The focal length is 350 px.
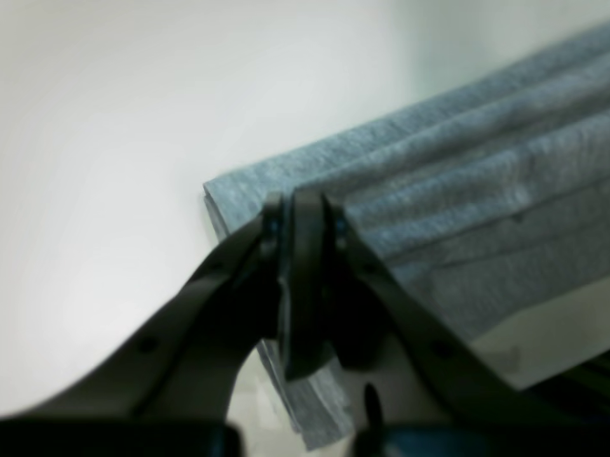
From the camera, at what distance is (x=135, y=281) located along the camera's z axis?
0.200 meters

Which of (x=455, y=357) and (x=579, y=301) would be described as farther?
(x=579, y=301)

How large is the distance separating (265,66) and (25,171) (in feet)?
0.482

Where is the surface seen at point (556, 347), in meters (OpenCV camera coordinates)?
(0.161, 0.076, 0.219)

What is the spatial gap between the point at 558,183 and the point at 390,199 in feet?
0.342

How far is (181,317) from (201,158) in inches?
5.92

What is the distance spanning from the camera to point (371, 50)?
216 mm

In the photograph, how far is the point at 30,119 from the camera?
7.35 inches

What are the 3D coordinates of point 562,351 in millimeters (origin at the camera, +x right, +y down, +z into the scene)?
(166, 80, 220)

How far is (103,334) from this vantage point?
19.9 centimetres

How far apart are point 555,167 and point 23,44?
0.305 m

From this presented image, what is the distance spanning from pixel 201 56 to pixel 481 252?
0.196m

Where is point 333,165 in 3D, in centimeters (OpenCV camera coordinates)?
(1.5, -3.3, 18.2)

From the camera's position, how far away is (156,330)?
65mm

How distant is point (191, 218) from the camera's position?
0.203 m

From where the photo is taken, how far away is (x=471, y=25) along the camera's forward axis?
22.4cm

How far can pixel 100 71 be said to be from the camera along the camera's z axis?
19.1 cm

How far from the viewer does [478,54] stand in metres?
0.226

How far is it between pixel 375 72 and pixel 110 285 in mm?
205

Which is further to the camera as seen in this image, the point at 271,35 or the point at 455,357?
the point at 271,35
